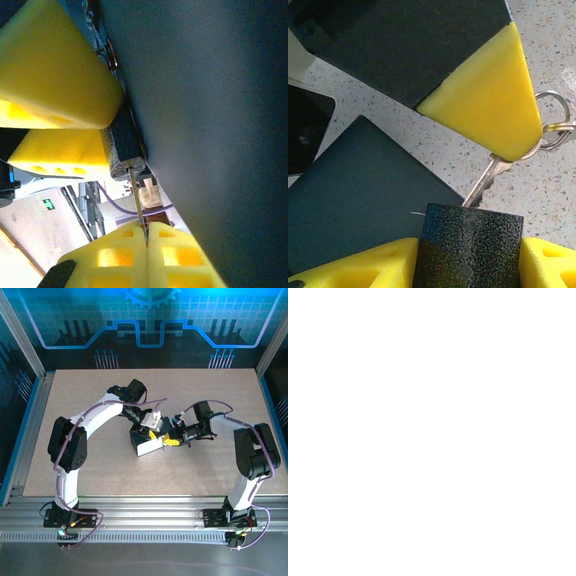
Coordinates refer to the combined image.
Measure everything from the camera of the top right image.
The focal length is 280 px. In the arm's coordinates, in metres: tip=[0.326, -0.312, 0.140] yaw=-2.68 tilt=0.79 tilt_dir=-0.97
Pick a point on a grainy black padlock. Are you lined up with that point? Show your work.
Grainy black padlock: pixel (469, 253)
Going straight down, the gripper lands at: (469, 255)
Offset right in the image ≈ 0.001 m
Offset up in the image ≈ 0.000 m
Image right, in the arm's axes = (cos(yaw), sin(yaw)) = (cos(-2.68), sin(-2.68)) = (-0.895, -0.445)
Image up, in the arm's axes = (-sin(yaw), cos(yaw)) = (0.445, -0.895)
Move = offset right · image right + offset up · image up = 0.001 · (-0.895, -0.445) + 0.000 · (0.445, -0.895) = (-0.001, 0.000) m
Goal = tip + move = (0.326, -0.312) + (-0.001, 0.000) = (0.325, -0.312) m
Distance to move = √((-0.001)² + 0.000²) = 0.001 m
Lined up (within 0.02 m)? 0.001 < 0.02, so yes
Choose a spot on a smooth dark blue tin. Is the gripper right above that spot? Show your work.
Smooth dark blue tin: pixel (357, 195)
Going straight down, the gripper lands at: (469, 255)
Offset right in the image ≈ -0.043 m
Offset up in the image ≈ 0.020 m
Image right, in the arm's axes = (cos(yaw), sin(yaw)) = (cos(-2.68), sin(-2.68)) = (-0.895, -0.445)
Image up, in the arm's axes = (-sin(yaw), cos(yaw)) = (0.445, -0.895)
Move = offset right · image right + offset up · image up = -0.043 · (-0.895, -0.445) + 0.020 · (0.445, -0.895) = (0.047, 0.001) m
Goal = tip + move = (0.326, -0.312) + (0.047, 0.001) = (0.373, -0.311) m
Distance to move = √(0.047² + 0.001²) = 0.047 m
Lined up (within 0.02 m)? 0.047 ≥ 0.02, so no
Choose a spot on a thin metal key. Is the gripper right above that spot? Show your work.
Thin metal key: pixel (484, 182)
Going straight down, the gripper lands at: (469, 255)
Offset right in the image ≈ 0.006 m
Offset up in the image ≈ 0.023 m
Image right, in the arm's axes = (cos(yaw), sin(yaw)) = (cos(-2.68), sin(-2.68)) = (-0.895, -0.445)
Image up, in the arm's axes = (-sin(yaw), cos(yaw)) = (0.445, -0.895)
Move = offset right · image right + offset up · image up = 0.006 · (-0.895, -0.445) + 0.023 · (0.445, -0.895) = (0.005, -0.023) m
Goal = tip + move = (0.326, -0.312) + (0.005, -0.023) = (0.331, -0.335) m
Distance to move = √(0.005² + (-0.023)²) = 0.024 m
Lined up (within 0.02 m)? 0.024 ≥ 0.02, so no
